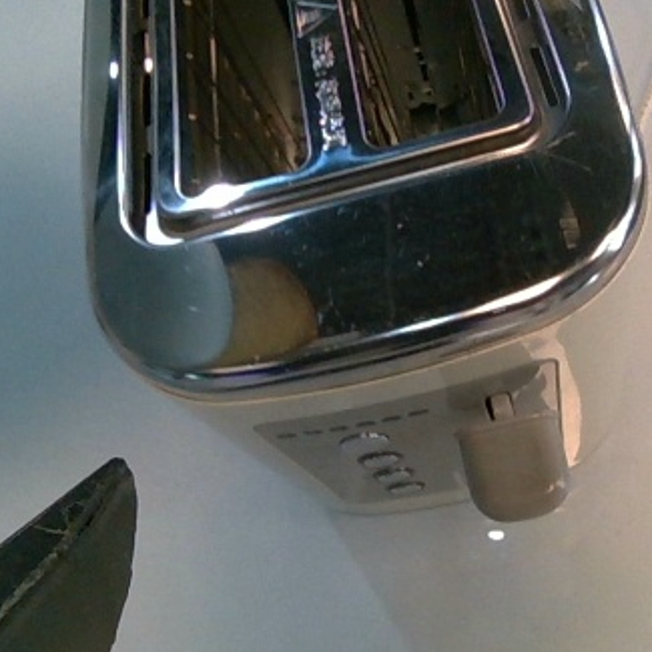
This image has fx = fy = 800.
* **the chrome toaster @ (358, 223) side relative to gripper (left/right):** left
* **approach-axis distance from the fingertips to the chrome toaster @ (358, 223) (centimetres):** 10.7
